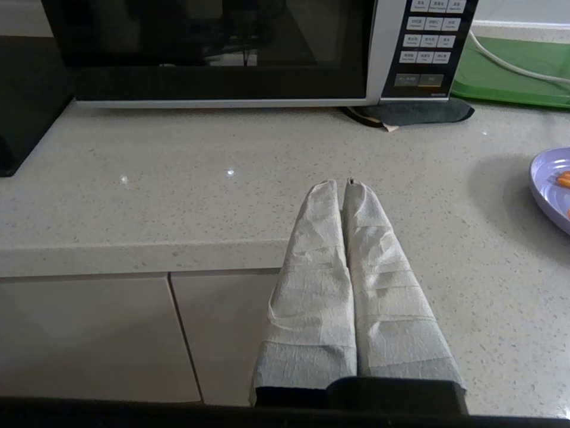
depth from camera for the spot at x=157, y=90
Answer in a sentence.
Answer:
The estimated depth of the spot at x=157, y=90 from the camera is 47.1cm.
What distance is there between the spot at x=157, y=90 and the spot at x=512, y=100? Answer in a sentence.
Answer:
The spot at x=157, y=90 and the spot at x=512, y=100 sit about 52.4cm from each other.
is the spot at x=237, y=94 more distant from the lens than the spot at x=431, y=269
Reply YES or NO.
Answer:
YES
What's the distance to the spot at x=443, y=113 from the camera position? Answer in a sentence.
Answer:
From the lens, the spot at x=443, y=113 is about 52.1cm away.
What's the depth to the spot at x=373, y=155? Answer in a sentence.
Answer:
The distance from the camera to the spot at x=373, y=155 is 46.7cm.
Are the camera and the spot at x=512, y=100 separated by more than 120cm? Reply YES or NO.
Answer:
NO
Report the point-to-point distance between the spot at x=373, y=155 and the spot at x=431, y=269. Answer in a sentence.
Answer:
Between the spot at x=373, y=155 and the spot at x=431, y=269, the distance is 18.0cm.
